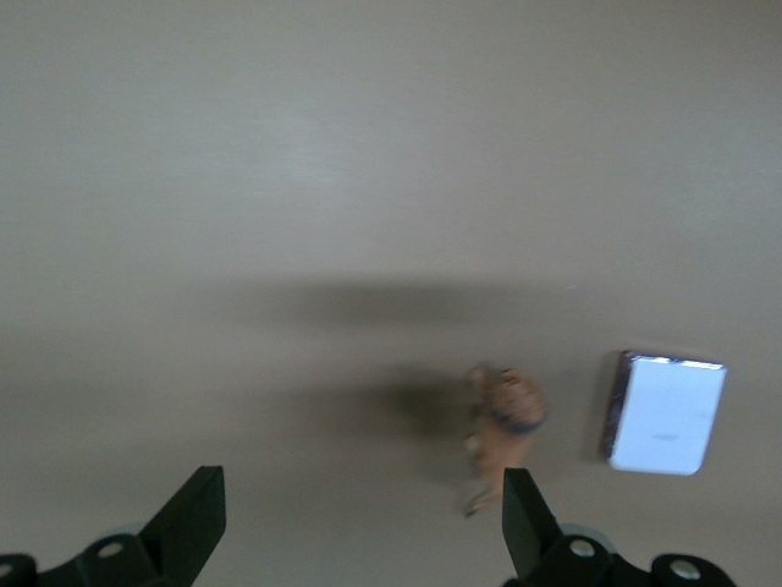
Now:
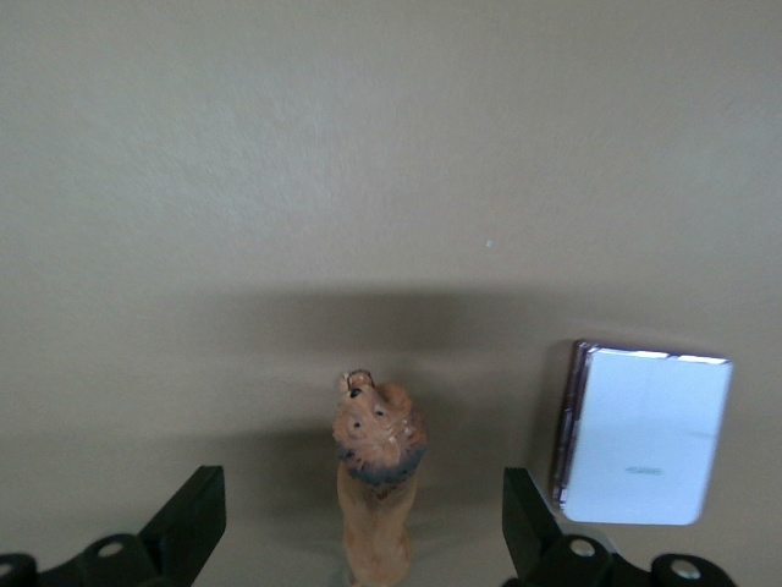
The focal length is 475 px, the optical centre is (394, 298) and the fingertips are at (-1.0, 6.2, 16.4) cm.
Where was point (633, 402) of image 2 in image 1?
[660, 392]
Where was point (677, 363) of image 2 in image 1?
[689, 367]
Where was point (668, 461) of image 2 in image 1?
[682, 431]
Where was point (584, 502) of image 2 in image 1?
[624, 456]
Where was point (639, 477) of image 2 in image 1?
[661, 441]
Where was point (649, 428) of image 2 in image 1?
[669, 410]
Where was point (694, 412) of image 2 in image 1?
[700, 401]
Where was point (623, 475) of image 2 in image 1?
[651, 439]
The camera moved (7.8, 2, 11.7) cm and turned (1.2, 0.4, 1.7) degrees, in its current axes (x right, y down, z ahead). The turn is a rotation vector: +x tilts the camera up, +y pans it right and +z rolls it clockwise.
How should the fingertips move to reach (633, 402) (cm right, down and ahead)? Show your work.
Same point in image 1: (660, 392)
Lens distortion: small
Without the rotation = (660, 392) rotated by (-1.2, -0.4, -1.7) degrees = (660, 394)
Parallax in x = 660 - 633 = 27 px
Pixels from centre = 660 - 394 = 266 px
Depth = (focal length * move right - pixels from centre * move ahead) / parallax = (475 * 7.8 - 266 * 11.7) / 27 = (3705 - 3112.2) / 27 = 592.8 / 27 = 22.0 cm
Right of the camera = (x - centre x) * depth / focal length = (633 - 394) * 22.0 / 475 = 11.1 cm
Down from the camera = (y - centre y) * depth / focal length = (402 - 298) * 22.0 / 475 = 4.8 cm
Offset = (right, down, depth) - fingertips = (11.1, 4.8, 22.0) - (-1.0, 6.2, 16.4) = (12.1, -1.4, 5.6) cm
If I closed now, would that point be between the fingertips? no
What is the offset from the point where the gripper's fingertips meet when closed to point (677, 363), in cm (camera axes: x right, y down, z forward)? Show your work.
Same point in image 1: (689, 367)
Lens distortion: small, but the point shifts too little to triangulate reliably
Depth by eye ~ 21.3 cm
Right of the camera = (x - centre x) * depth / focal length = (677 - 394) * 21.3 / 475 = 12.7 cm
Down from the camera = (y - centre y) * depth / focal length = (363 - 298) * 21.3 / 475 = 2.9 cm
Offset = (right, down, depth) - fingertips = (12.7, 2.9, 21.3) - (-1.0, 6.2, 16.4) = (13.7, -3.3, 4.9) cm
If I closed now, would that point be between the fingertips? no
